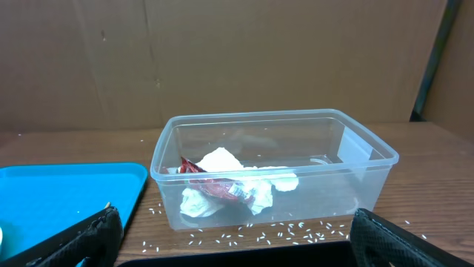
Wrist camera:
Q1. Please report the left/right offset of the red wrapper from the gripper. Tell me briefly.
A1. Estimate: 15 millimeters to the left.

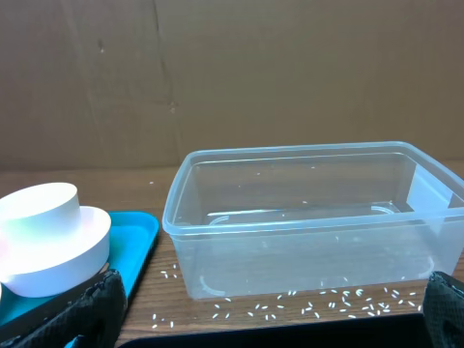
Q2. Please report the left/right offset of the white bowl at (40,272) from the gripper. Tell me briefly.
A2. Estimate: 221 millimeters to the left.

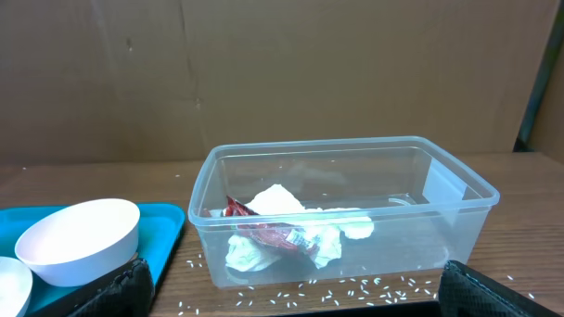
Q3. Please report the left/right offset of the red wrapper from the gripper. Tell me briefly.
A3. Estimate: 15 millimeters to the left.

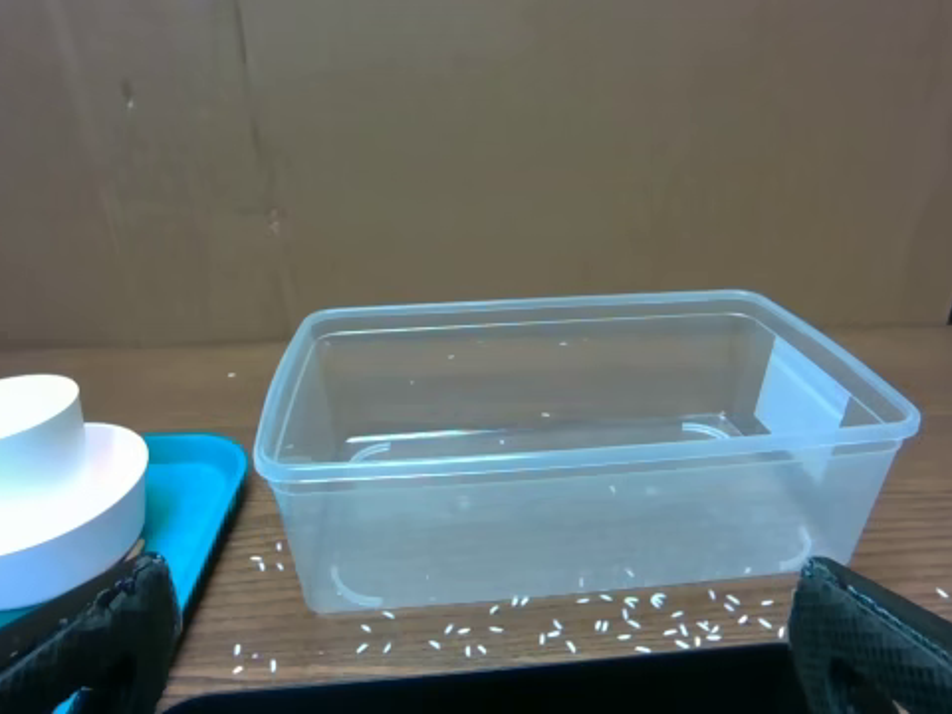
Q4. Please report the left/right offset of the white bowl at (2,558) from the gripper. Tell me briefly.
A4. Estimate: 221 millimeters to the left.

